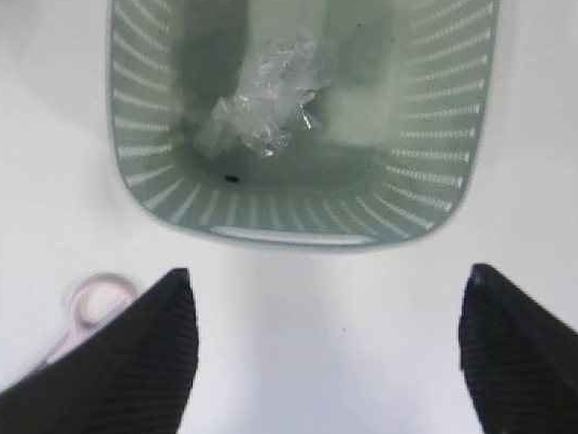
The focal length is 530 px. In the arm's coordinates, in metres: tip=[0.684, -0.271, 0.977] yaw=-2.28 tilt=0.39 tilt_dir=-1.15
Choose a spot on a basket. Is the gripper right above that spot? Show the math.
Basket: pixel (299, 235)
Going straight down, the gripper lands at: (269, 197)
Error right in the picture ≈ 0.009 m
Error up in the picture ≈ -0.012 m
Picture right, in the arm's axes = (cos(yaw), sin(yaw)) = (cos(-2.28), sin(-2.28)) = (-0.651, -0.759)
Picture up, in the arm's axes = (-sin(yaw), cos(yaw)) = (0.759, -0.651)
Move = error right · picture right + error up · picture up = 0.009 · (-0.651, -0.759) + (-0.012) · (0.759, -0.651) = (-0.015, 0.001) m
Target = tip + move = (0.684, -0.271) + (-0.015, 0.001) = (0.669, -0.270) m
Distance to move = √((-0.015)² + 0.001²) = 0.015 m
Lined up (within 0.02 m)? 0.015 < 0.02, so yes
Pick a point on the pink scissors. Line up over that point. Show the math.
Pink scissors: pixel (88, 309)
Going straight down, the gripper lands at: (269, 197)
Error right in the picture ≈ -0.094 m
Error up in the picture ≈ -0.059 m
Picture right, in the arm's axes = (cos(yaw), sin(yaw)) = (cos(-2.28), sin(-2.28)) = (-0.651, -0.759)
Picture up, in the arm's axes = (-sin(yaw), cos(yaw)) = (0.759, -0.651)
Move = error right · picture right + error up · picture up = -0.094 · (-0.651, -0.759) + (-0.059) · (0.759, -0.651) = (0.016, 0.110) m
Target = tip + move = (0.684, -0.271) + (0.016, 0.110) = (0.700, -0.161) m
Distance to move = √(0.016² + 0.110²) = 0.111 m
Lined up already (within 0.02 m)? 0.111 ≥ 0.02, so no
